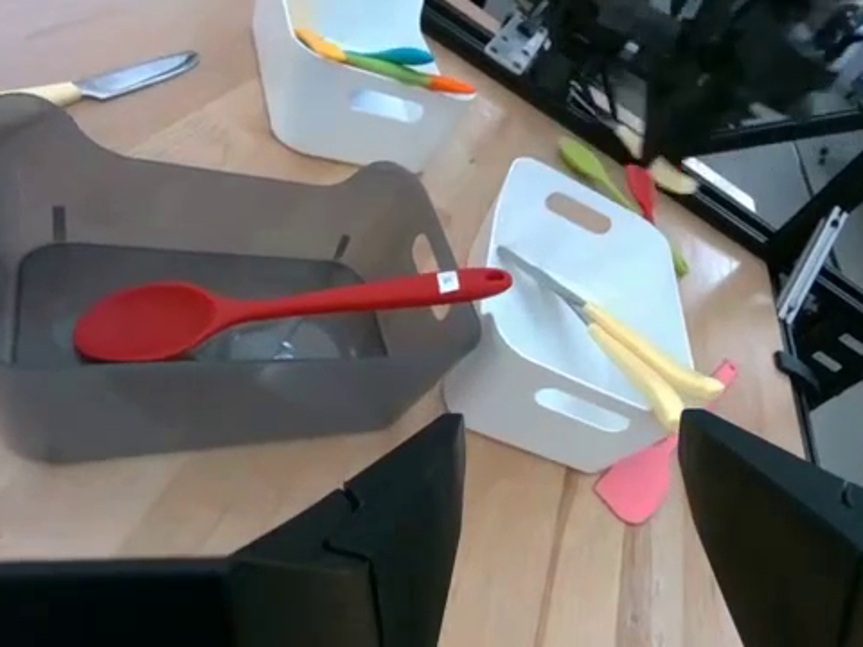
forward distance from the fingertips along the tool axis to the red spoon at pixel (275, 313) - 0.163 m.
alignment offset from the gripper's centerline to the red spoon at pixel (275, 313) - Left 0.123 m, down 0.031 m.
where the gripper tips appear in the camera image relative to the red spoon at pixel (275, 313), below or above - Below.
